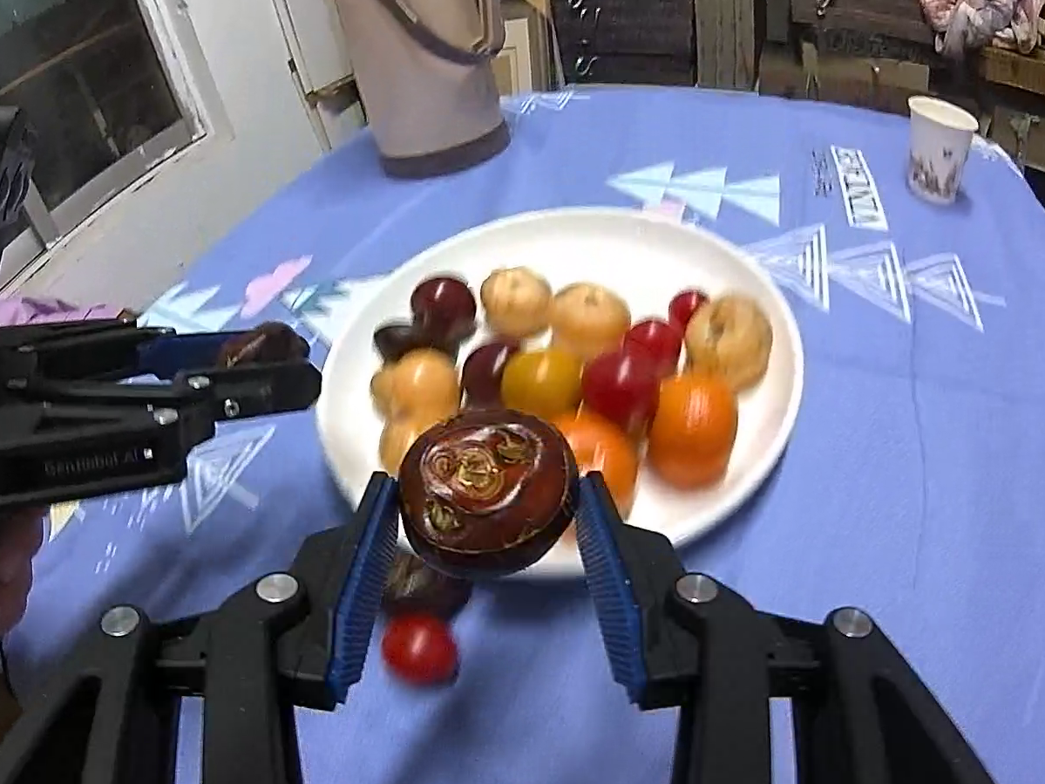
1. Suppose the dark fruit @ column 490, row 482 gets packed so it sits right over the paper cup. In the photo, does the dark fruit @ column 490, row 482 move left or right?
Right.
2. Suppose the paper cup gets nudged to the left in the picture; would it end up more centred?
Yes.
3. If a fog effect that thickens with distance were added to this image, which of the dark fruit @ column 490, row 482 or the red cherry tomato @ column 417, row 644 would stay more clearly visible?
The dark fruit.
